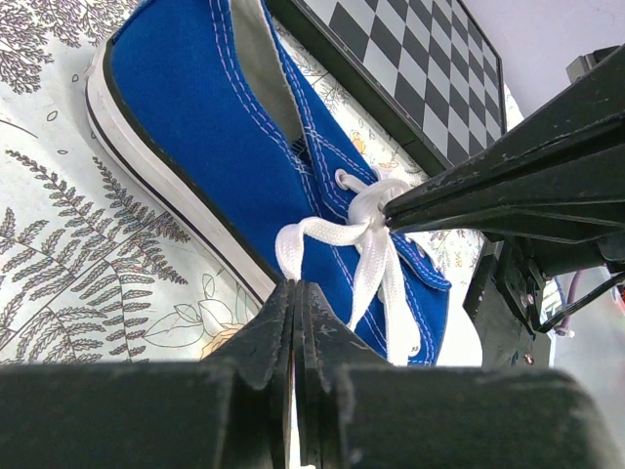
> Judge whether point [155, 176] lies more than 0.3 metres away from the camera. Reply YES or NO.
NO.
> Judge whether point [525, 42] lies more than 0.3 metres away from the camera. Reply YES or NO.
YES.
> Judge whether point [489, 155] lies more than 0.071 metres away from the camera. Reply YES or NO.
YES.
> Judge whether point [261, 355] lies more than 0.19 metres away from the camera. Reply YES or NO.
NO.
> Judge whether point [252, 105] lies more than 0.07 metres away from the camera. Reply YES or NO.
YES.
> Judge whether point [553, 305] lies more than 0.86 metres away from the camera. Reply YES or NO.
NO.
